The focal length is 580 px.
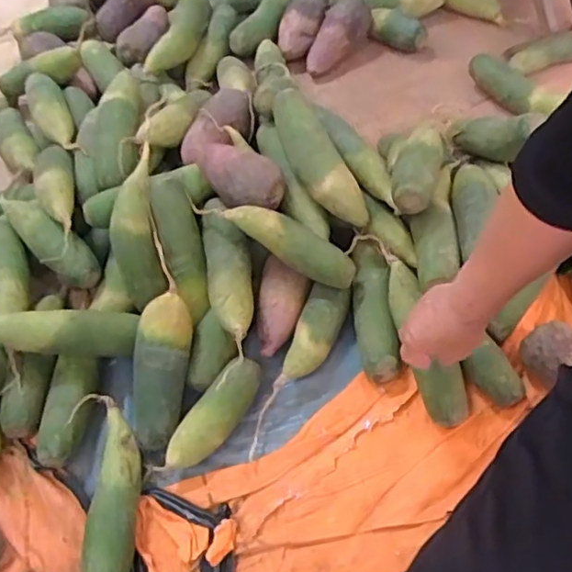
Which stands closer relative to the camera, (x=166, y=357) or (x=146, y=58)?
(x=166, y=357)

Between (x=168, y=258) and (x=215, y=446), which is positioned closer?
(x=215, y=446)

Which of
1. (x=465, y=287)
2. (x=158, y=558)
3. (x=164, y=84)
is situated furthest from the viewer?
(x=164, y=84)

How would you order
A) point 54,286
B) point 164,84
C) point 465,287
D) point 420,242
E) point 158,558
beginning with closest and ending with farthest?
point 465,287
point 158,558
point 420,242
point 54,286
point 164,84

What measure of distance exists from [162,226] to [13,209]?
0.841ft

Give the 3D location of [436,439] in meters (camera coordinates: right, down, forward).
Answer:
(0.184, 0.187, 0.688)

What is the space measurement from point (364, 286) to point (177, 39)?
62.0cm

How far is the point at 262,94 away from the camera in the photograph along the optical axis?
856 millimetres

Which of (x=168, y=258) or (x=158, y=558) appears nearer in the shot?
(x=158, y=558)

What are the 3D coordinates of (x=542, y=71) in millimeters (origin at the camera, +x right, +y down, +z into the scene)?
(459, -382, 1056)

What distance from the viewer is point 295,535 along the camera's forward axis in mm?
640

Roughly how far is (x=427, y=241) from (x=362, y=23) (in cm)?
57.7

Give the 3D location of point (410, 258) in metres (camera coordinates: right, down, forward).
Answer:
(0.162, -0.035, 0.754)

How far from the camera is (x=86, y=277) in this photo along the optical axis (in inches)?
31.72

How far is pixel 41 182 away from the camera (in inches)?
32.68

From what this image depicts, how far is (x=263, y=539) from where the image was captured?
64.1 cm

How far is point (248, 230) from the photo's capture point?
764mm

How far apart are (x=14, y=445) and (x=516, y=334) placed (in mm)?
656

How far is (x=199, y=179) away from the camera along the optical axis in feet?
2.762

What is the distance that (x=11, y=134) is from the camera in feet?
3.417

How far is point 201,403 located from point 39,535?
0.242m

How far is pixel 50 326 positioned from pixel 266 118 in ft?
1.372

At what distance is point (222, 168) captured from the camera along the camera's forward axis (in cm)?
78.4
